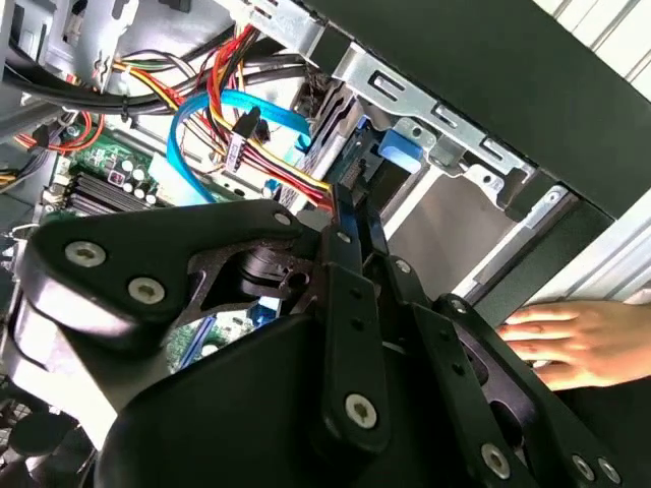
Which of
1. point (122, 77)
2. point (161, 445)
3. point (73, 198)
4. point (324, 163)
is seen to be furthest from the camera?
point (73, 198)

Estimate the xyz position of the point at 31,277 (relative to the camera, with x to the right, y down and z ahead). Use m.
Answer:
(-0.048, 0.006, 0.065)

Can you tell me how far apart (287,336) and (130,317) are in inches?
1.22

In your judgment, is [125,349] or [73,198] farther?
[73,198]

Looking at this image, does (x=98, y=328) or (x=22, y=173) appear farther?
(x=22, y=173)

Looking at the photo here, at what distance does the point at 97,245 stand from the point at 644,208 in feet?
1.408

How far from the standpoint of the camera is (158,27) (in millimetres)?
267

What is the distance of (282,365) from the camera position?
76mm

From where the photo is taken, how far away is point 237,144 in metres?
0.149

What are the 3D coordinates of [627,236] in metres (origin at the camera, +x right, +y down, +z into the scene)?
(0.279, -0.005, 0.367)

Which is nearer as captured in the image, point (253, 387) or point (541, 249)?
point (253, 387)

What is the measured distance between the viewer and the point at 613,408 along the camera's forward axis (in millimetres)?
540

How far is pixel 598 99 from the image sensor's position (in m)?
0.131

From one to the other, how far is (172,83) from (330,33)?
0.197 meters

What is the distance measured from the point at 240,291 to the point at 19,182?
28.4 cm

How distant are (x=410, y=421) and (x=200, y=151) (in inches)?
10.83

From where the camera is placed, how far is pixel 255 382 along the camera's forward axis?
70 mm

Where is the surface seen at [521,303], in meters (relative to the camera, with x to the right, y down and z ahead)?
(0.086, 0.027, 0.175)

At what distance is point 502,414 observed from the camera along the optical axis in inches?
3.94

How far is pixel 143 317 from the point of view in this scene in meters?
0.065

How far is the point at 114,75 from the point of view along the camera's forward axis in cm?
27.2

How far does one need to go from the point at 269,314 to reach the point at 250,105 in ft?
0.318

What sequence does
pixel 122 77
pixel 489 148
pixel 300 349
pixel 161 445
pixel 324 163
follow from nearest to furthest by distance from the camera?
pixel 161 445 → pixel 300 349 → pixel 489 148 → pixel 324 163 → pixel 122 77
